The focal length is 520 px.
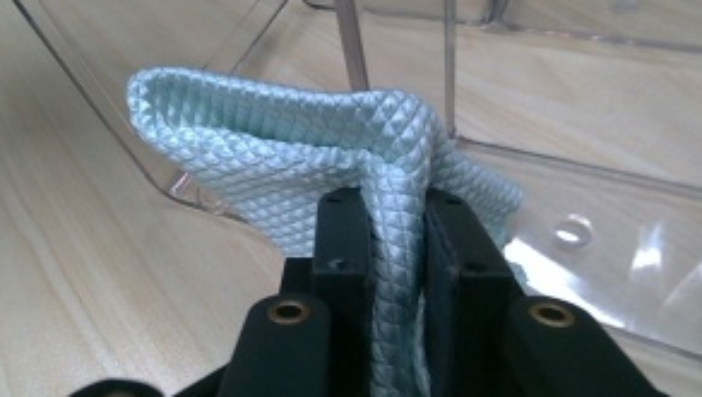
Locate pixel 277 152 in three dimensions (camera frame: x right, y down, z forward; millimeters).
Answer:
(-14, -8, 97)

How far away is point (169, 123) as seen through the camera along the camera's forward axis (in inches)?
3.93

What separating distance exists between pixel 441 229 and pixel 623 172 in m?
0.088

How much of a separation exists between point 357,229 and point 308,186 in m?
0.019

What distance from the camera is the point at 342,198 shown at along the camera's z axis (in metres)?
0.095

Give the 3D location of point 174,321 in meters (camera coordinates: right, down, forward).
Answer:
(-0.048, 0.033, 0.141)

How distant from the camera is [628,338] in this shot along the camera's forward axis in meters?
0.121

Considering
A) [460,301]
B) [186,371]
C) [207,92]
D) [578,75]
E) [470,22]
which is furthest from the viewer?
[470,22]

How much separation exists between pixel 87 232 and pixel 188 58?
8.3cm

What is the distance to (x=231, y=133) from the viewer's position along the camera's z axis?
99mm

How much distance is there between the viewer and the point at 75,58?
22.2cm

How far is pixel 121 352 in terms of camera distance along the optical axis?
0.138 meters

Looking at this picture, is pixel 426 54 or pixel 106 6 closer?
pixel 426 54

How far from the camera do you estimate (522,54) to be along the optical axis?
180 mm

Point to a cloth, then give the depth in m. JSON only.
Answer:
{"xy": [272, 143], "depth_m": 0.098}

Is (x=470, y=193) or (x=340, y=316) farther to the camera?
(x=470, y=193)

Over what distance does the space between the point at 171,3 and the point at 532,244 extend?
19.1 centimetres

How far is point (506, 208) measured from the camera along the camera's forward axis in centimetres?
13.8
